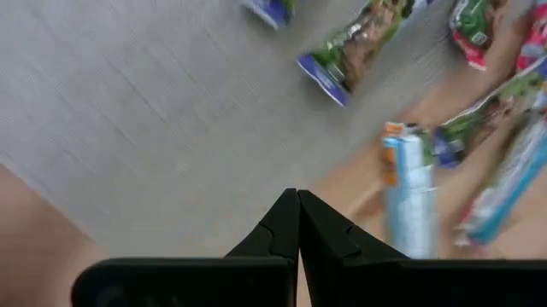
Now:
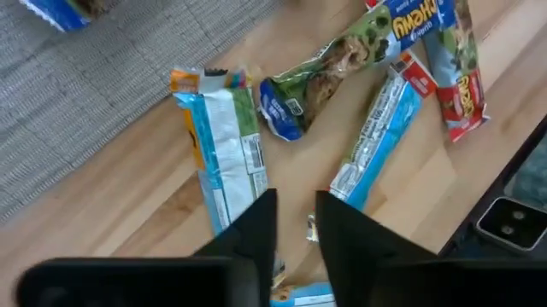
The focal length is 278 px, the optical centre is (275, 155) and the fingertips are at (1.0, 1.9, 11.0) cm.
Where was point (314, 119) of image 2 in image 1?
[469, 154]
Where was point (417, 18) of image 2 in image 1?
out of view
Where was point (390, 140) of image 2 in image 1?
[530, 172]
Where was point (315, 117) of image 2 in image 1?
[470, 152]
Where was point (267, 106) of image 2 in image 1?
[438, 145]
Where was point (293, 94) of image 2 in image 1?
[458, 136]
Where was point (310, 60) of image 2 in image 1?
[469, 111]
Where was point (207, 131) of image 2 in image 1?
[404, 162]
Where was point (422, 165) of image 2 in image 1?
out of view
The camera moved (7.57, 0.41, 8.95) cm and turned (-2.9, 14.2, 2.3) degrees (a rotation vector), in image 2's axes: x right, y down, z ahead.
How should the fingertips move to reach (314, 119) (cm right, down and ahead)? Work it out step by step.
Match in image 1: (469, 154)
Lens distortion: small
With the camera's turn undone = (469, 154) rotated by (2.9, -14.2, -2.3) degrees = (380, 135)
Parallax in x = 380 − 314 = 66 px
Pixels from centre = 380 − 275 = 105 px
Depth = (focal length × move right − pixels from centre × move ahead) / parallax = (278 × 7.57 − 105 × 8.95) / 66 = (2104.46 − 939.75) / 66 = 1164.71 / 66 = 17.6 cm
Right of the camera = (x − centre x) × depth / focal length = (314 − 275) × 17.6 / 278 = 2.5 cm
Down from the camera = (y − centre y) × depth / focal length = (119 − 155) × 17.6 / 278 = -2.3 cm
From the fingertips = (right, down, depth) − fingertips = (2.5, -2.3, 17.6) − (1.0, 1.9, 11.0) = (1.5, -4.2, 6.6) cm
Is that point where the fingertips would close? no
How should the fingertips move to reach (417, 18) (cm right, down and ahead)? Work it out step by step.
Match in image 1: out of view, so can't triangulate
Estimated depth ≈ 17.8 cm
Right of the camera ≈ 9.2 cm
Down from the camera ≈ -8.9 cm
From the fingertips = (right, down, depth) − fingertips = (9.2, -8.9, 17.8) − (1.0, 1.9, 11.0) = (8.2, -10.8, 6.8) cm
Is that point where the fingertips would close? no
